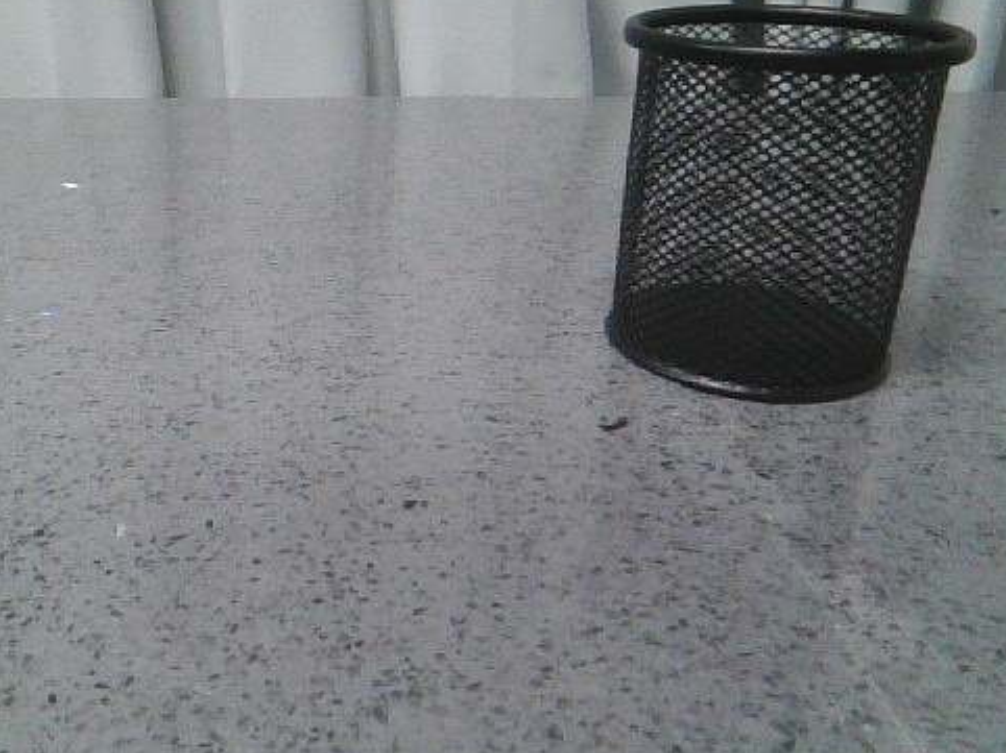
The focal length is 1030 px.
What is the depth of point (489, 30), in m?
0.656
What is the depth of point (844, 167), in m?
0.260
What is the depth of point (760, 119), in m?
0.262
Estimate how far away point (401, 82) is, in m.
0.723
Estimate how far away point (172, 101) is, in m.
0.713
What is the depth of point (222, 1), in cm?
66.3
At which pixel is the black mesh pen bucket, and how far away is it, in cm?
(779, 155), 26.2 cm
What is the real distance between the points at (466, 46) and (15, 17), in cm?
30.5
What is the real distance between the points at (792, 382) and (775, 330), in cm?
1.7
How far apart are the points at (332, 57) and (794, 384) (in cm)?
45.1
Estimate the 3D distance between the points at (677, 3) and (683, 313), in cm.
46.8
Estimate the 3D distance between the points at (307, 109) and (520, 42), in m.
0.144
